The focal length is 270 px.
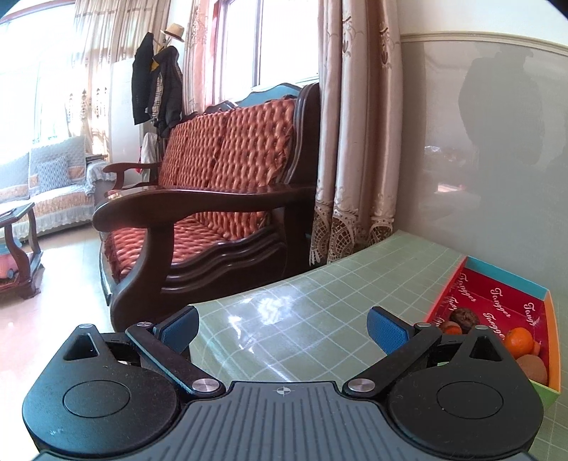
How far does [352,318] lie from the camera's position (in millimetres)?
313

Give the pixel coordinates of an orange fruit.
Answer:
(520, 342)

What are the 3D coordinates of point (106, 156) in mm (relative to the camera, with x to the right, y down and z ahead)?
(-2066, -1027, 2465)

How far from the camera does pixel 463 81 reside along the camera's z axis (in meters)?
0.434

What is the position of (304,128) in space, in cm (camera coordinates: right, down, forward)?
(6.0, -33.3, 71.2)

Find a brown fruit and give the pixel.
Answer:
[533,369]

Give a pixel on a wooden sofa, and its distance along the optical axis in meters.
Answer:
[212, 198], 0.567 meters

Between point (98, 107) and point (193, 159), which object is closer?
point (193, 159)

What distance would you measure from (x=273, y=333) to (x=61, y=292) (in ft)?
4.600

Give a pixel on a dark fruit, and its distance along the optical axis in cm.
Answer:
[465, 315], 26.3 cm

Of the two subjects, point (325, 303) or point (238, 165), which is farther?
point (238, 165)

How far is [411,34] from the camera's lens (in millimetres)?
483

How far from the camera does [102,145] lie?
2.504 meters

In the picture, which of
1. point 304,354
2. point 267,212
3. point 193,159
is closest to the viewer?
point 304,354

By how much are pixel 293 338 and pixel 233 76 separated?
1673mm

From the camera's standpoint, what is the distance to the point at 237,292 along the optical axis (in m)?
0.713

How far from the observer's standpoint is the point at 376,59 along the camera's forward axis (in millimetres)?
515

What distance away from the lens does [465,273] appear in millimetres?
361

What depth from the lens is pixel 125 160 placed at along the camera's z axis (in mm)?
2405

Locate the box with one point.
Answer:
[553, 340]

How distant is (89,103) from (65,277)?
8.025 feet

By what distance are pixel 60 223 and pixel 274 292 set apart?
2456 millimetres
